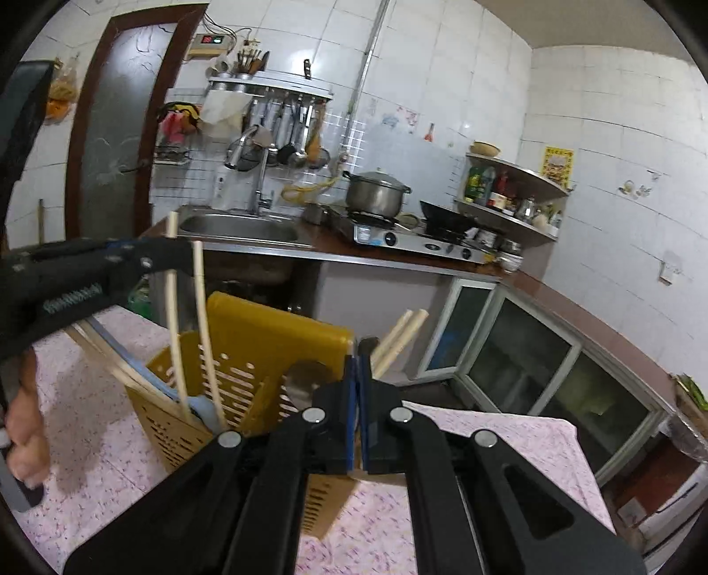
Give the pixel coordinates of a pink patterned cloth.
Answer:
(89, 465)

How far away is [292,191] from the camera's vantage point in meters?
1.22

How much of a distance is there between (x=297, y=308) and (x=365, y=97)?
1.14 m

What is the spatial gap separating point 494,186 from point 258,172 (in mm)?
1374

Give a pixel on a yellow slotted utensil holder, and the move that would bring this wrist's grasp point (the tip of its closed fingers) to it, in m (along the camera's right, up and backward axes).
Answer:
[248,376], offset (-0.083, -0.029, -0.062)

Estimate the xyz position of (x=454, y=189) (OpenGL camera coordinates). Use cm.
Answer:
(65.1, 66.5, -160.9)

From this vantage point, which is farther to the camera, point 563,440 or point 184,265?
point 563,440

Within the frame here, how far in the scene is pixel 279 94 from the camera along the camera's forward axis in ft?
3.23

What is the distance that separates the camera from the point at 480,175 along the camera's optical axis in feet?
4.95

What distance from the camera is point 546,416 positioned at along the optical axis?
0.92 metres

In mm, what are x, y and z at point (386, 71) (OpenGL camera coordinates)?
(170, 1193, -1119)

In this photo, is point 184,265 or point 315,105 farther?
point 315,105

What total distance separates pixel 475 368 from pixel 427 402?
0.32m

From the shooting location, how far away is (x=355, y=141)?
1.26m

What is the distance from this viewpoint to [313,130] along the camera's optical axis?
1.11 m

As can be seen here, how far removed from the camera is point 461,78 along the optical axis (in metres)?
1.25

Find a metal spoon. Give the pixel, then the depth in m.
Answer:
(301, 381), 0.172 m

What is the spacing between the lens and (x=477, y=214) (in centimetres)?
162.5

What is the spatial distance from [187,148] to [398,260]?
1.11m

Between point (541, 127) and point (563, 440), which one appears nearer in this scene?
point (563, 440)
